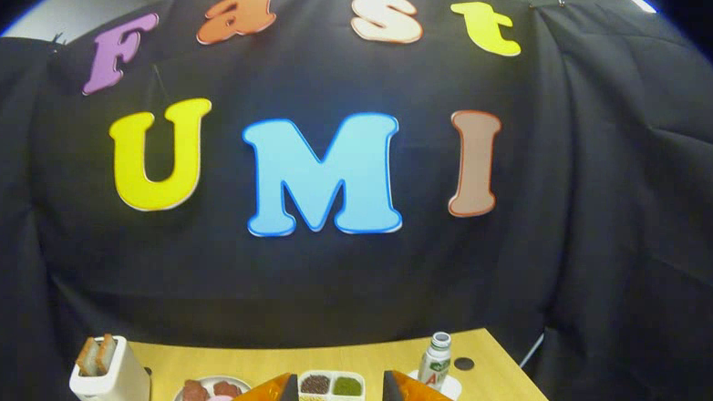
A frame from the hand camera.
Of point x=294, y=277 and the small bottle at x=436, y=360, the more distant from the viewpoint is point x=294, y=277.
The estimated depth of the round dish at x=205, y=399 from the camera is 424 mm.
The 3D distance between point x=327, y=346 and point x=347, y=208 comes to 439 mm.
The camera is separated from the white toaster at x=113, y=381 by 295 mm.
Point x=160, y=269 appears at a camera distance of 638 mm.
